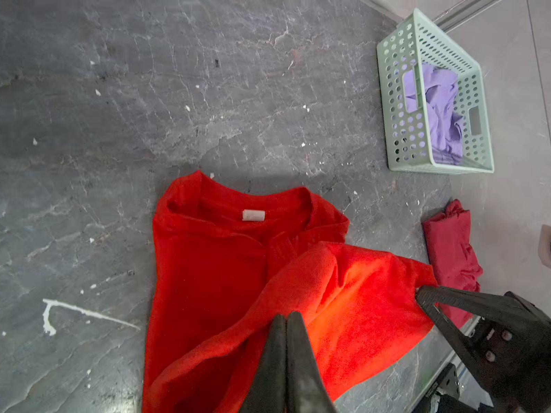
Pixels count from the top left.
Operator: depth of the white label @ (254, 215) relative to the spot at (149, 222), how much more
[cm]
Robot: 4.2 cm
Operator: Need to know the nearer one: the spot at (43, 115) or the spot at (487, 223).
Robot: The spot at (43, 115)
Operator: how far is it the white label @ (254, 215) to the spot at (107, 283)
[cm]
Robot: 13.9 cm
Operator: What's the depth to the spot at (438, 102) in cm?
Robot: 49.4 cm
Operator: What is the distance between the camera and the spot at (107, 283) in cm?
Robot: 20.1 cm
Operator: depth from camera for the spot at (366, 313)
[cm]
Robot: 19.3 cm
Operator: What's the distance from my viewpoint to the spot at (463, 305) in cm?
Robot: 18.7 cm
